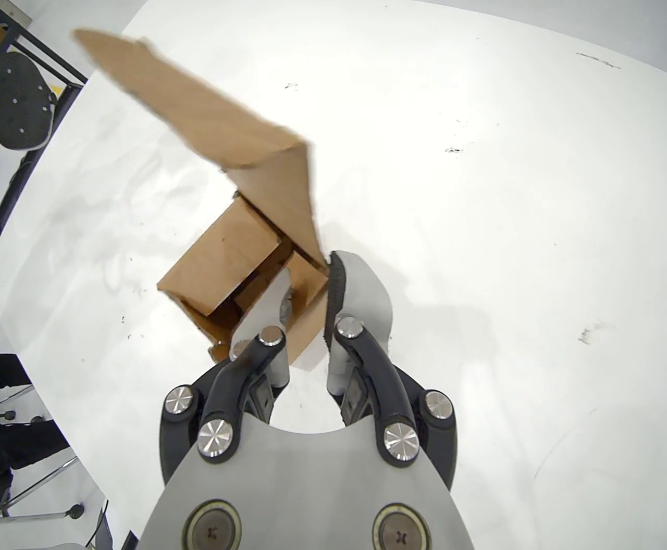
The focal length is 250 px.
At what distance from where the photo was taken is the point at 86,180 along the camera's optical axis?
32.8cm

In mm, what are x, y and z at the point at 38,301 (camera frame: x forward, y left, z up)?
(311, 355, -42)

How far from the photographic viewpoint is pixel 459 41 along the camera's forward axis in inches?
8.28

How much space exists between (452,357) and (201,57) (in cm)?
42.5

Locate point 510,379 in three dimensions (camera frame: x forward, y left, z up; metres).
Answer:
(0.156, -0.124, -0.072)

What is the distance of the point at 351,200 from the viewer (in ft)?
0.700

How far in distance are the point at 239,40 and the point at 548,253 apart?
384 millimetres

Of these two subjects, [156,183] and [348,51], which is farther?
[156,183]

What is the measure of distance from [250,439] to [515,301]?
0.597 ft

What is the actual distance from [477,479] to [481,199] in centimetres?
18.8

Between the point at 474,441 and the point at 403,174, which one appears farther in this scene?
the point at 403,174

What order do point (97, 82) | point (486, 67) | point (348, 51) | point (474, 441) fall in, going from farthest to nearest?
point (97, 82) → point (348, 51) → point (486, 67) → point (474, 441)

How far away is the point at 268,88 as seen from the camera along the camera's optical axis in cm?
26.4

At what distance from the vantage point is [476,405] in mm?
159

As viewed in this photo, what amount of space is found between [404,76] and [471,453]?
300 mm

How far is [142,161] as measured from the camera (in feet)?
0.987

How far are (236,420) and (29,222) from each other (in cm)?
50.5

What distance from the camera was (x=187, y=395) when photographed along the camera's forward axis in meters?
0.074

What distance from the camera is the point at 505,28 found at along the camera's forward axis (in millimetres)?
199

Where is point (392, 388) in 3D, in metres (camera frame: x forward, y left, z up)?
(0.069, -0.020, -0.033)

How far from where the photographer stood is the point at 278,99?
0.257 meters

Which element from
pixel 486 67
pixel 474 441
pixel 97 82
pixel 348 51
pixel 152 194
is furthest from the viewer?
pixel 97 82

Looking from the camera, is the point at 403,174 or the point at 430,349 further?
the point at 403,174
